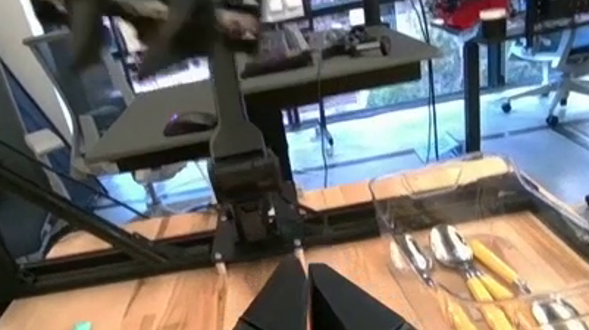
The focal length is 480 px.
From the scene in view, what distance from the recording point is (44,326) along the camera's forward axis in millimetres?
575

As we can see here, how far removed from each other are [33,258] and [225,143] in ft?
1.28

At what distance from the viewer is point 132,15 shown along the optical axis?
0.37 metres

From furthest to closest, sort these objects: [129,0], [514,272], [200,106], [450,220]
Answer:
[200,106] > [450,220] > [514,272] > [129,0]

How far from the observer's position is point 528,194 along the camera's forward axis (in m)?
0.64

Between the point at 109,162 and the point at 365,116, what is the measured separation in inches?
113.24

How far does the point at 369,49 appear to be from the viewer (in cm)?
103.8

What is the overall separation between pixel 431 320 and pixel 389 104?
10.976 feet

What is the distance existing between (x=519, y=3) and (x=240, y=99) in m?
2.18

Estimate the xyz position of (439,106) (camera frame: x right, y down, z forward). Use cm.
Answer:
(104.9, -42.1, 353.9)

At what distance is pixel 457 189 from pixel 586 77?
10.593 feet

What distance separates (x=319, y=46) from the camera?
1.12 meters

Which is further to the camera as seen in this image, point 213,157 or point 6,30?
point 6,30

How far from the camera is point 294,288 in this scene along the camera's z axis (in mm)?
86

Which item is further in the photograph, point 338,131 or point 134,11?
point 338,131

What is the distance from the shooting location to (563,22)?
2.06m

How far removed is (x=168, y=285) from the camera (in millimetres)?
615

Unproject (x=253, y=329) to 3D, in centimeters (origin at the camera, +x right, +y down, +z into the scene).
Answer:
(-0.6, 2.4, 6.9)

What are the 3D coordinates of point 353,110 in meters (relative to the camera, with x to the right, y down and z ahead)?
(0.443, -0.410, 3.697)

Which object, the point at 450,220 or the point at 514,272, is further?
the point at 450,220

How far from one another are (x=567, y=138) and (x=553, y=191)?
2.240ft

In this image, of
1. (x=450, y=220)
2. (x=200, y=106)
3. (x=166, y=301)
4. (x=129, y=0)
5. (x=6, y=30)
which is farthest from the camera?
(x=6, y=30)

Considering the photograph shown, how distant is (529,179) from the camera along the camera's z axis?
66.8cm
